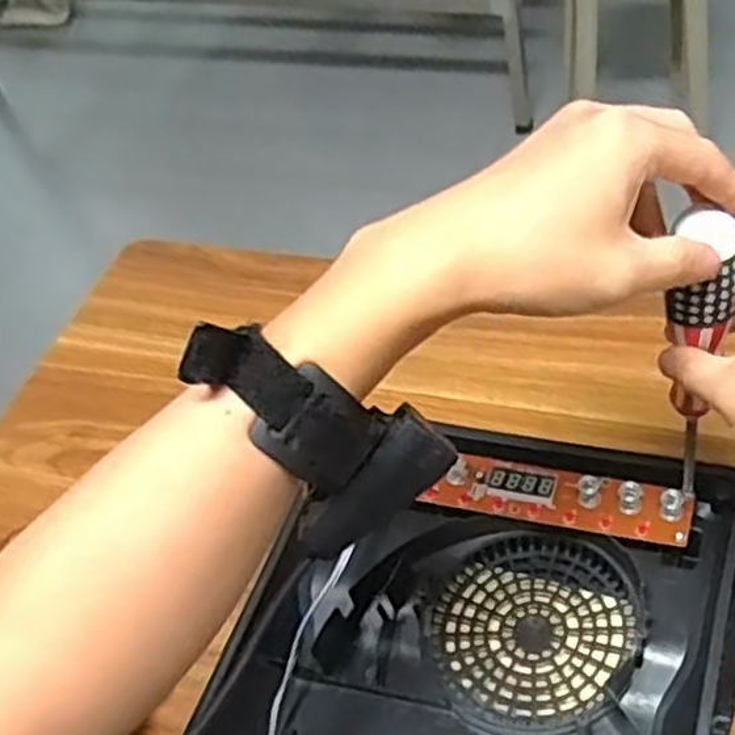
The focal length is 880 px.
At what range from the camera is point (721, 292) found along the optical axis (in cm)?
38.4

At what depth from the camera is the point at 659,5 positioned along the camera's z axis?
2071 mm

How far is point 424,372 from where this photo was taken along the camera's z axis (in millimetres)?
693

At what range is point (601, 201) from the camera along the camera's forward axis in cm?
33.2

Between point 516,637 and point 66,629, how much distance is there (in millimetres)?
282

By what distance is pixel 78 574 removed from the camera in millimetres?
305

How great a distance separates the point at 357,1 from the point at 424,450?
200.7 centimetres

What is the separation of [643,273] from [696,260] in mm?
35

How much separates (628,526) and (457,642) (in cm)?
12.4

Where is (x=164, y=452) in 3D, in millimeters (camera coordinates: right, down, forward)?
(-66, 31, 313)

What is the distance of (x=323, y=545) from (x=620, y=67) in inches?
81.55

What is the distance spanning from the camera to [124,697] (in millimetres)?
320

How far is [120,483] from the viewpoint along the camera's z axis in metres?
0.310

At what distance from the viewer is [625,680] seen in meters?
0.459

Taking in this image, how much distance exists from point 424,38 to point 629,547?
180.4 cm

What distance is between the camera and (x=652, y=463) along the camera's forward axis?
0.507 metres

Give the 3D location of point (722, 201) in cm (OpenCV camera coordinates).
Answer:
(15.1, -7.0, 37.0)

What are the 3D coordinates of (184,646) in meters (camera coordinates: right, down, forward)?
(-0.067, 0.105, 0.331)
